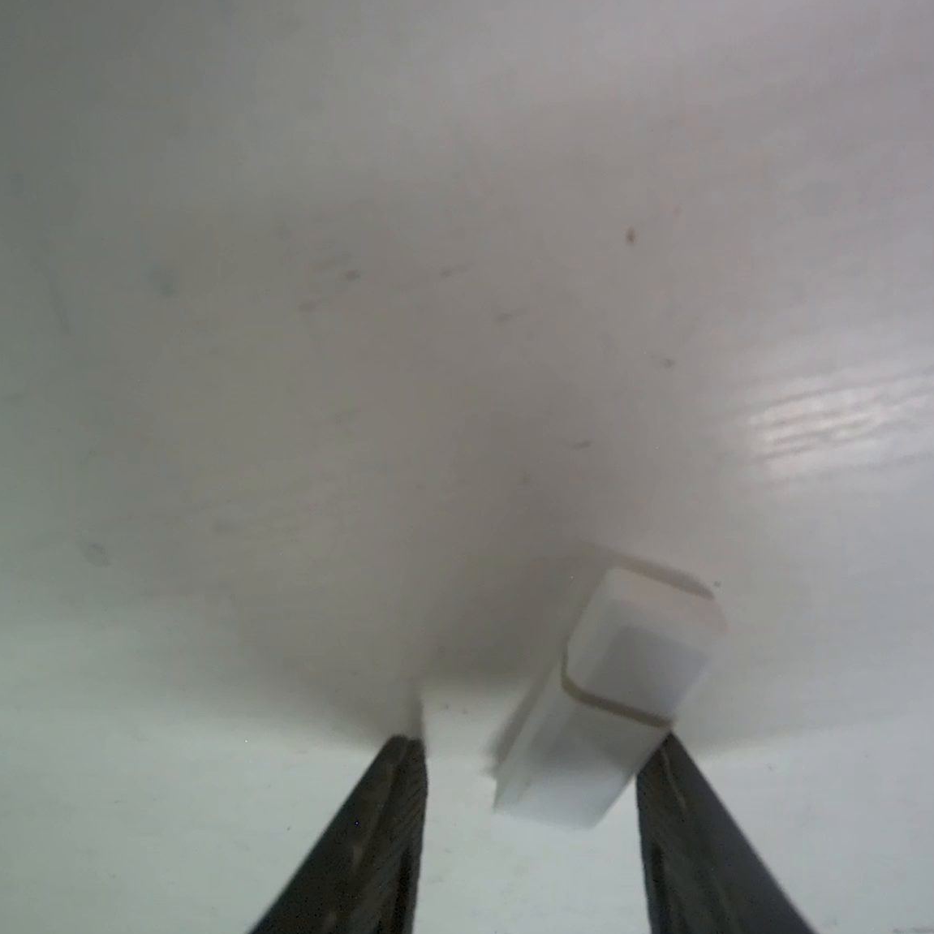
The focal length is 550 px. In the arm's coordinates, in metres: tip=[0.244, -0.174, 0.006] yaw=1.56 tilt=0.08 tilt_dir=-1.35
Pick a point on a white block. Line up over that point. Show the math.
White block: at (607, 697)
Going straight down, the gripper lands at: (539, 760)
Gap right in the picture ~ 0.011 m
Gap up in the picture ~ 0.019 m
Picture right, in the arm's axes = (cos(yaw), sin(yaw)) = (cos(1.56), sin(1.56)) = (0.011, 1.000)
Picture up, in the arm's axes = (-sin(yaw), cos(yaw)) = (-1.000, 0.011)
Move = gap right * picture right + gap up * picture up = 0.011 * (0.011, 1.000) + 0.019 * (-1.000, 0.011) = (-0.019, 0.011) m
Target = tip + move = (0.244, -0.174) + (-0.019, 0.011) = (0.225, -0.163) m
Distance to move = sqrt((-0.019)**2 + 0.011**2) = 0.022 m
Lined up already (within 0.02 m)? 0.022 >= 0.02, so no
